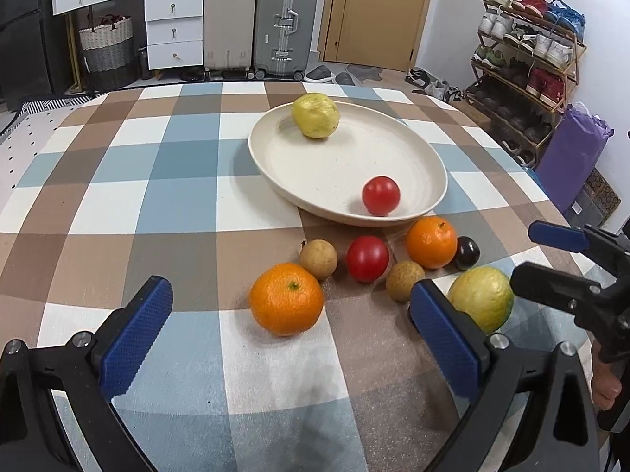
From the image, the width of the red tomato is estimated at 1.4 in.
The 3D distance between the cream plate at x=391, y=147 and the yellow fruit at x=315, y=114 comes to 4.6 in.
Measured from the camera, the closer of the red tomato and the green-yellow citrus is the green-yellow citrus.
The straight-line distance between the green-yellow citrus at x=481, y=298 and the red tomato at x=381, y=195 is 5.0 in.
